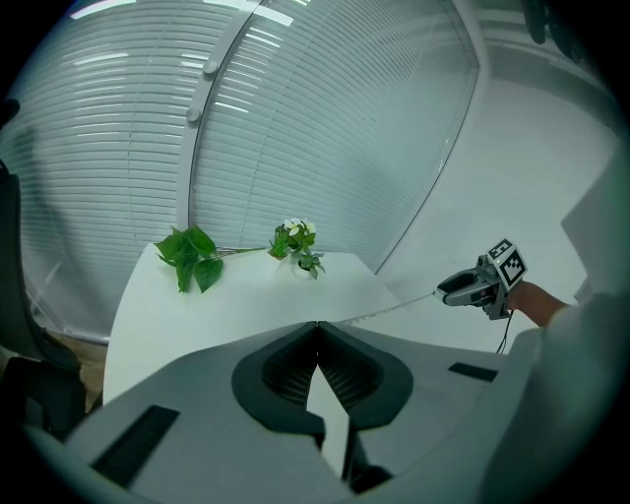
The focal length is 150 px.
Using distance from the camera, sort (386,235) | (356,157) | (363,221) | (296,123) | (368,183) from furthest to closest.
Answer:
(386,235)
(363,221)
(368,183)
(356,157)
(296,123)

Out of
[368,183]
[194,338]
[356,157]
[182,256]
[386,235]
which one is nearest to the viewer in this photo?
[194,338]

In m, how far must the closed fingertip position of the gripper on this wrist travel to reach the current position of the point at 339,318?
0.302

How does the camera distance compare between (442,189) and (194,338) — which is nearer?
(194,338)

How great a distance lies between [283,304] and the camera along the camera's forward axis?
1.139 ft

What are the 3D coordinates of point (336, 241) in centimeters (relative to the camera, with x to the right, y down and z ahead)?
(9.5, -4.7, 68.4)

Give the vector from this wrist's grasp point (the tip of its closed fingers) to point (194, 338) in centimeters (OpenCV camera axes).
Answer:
(-22.6, 10.2, 9.1)

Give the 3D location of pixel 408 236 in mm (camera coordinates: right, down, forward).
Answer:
(622, -102, 909)

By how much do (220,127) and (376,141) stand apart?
499 millimetres

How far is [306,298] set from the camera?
15.47 inches

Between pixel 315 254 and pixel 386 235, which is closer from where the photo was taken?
pixel 315 254

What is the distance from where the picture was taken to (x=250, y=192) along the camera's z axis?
39.6 cm

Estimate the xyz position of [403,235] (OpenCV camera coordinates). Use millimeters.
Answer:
(595, -110, 927)

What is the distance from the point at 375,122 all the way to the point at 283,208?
44.6 cm

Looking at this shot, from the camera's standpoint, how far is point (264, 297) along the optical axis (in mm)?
342

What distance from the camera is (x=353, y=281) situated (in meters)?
0.549

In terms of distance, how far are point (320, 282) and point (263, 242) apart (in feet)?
0.813

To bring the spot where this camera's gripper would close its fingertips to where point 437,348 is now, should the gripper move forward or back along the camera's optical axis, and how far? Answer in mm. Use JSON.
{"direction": "back", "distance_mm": 59}

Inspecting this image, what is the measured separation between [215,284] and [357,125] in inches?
24.42

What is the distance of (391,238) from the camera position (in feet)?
2.960

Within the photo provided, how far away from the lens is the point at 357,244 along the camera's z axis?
0.774 m

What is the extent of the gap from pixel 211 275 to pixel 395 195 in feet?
2.663

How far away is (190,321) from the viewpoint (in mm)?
219

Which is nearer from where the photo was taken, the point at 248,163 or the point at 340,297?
the point at 248,163

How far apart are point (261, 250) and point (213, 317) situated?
0.271 m

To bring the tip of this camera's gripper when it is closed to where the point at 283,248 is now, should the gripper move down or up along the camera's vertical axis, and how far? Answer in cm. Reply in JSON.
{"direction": "up", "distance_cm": 6.2}

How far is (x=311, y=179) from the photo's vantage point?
0.452 m
